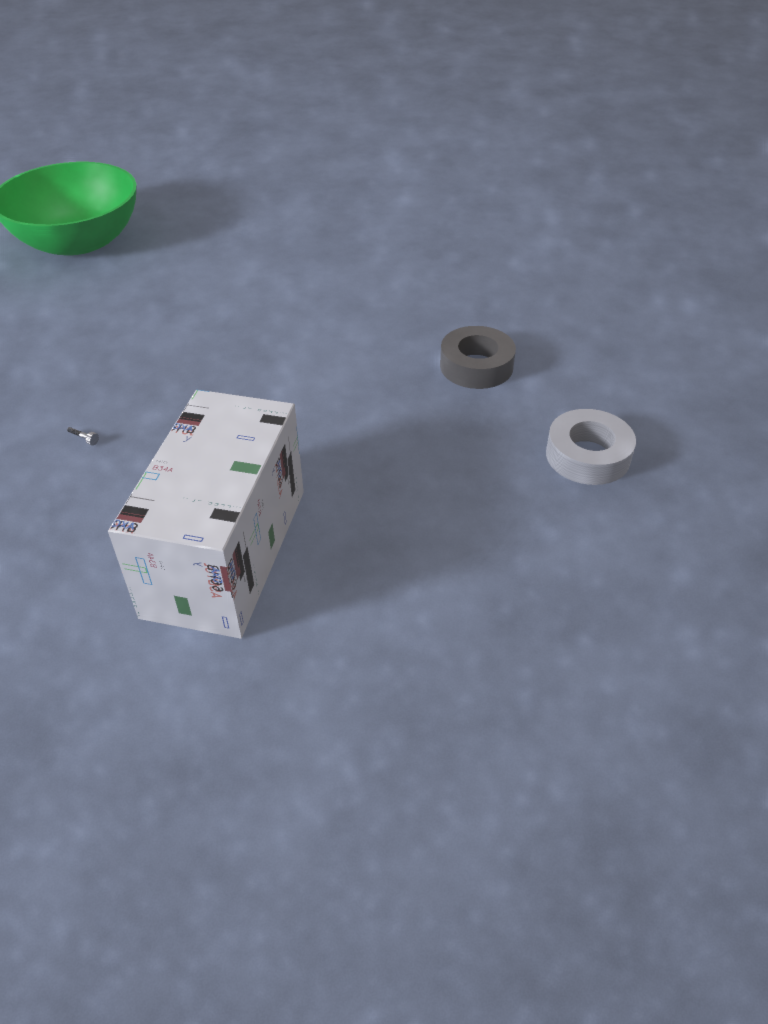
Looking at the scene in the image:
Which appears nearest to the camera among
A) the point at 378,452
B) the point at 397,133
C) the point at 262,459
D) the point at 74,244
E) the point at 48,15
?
the point at 262,459

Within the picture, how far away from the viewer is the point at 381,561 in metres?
0.54

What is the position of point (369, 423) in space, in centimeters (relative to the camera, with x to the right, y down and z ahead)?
(-1.1, -6.6, 63.5)

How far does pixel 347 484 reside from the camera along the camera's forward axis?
0.59 m

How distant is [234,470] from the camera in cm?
48.5

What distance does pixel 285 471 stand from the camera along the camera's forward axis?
0.53 m

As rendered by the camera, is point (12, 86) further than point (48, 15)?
No

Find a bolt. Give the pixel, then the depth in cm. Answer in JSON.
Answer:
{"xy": [89, 437], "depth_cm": 61.2}

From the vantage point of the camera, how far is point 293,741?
1.483ft

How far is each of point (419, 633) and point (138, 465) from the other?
0.24 meters

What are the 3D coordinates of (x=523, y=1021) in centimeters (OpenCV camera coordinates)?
(5.9, 21.6, 36.0)

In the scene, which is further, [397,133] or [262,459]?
[397,133]

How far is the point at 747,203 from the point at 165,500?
718 millimetres

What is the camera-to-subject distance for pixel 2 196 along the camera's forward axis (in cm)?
80.4

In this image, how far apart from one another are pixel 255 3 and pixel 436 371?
3.352ft

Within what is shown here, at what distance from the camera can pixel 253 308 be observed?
74.5cm

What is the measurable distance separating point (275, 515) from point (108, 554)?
0.11 metres

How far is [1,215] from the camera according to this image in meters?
0.76
